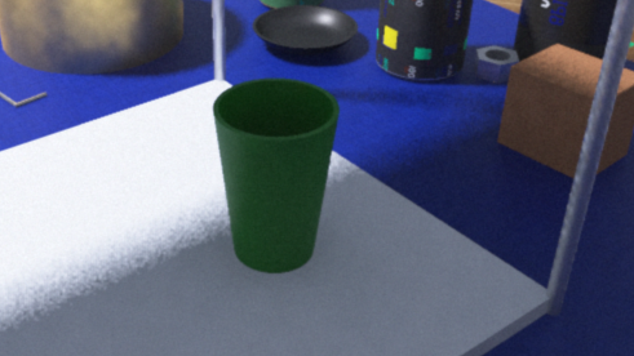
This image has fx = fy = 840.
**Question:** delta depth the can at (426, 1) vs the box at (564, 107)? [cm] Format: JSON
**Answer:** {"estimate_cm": 8.6}

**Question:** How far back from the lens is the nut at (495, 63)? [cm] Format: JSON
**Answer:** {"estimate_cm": 69.5}

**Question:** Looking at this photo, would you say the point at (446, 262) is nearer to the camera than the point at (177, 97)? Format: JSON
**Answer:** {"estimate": true}

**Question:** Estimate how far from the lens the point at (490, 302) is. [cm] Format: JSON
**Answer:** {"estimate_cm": 46.5}

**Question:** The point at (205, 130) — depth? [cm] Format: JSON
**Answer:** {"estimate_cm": 60.2}

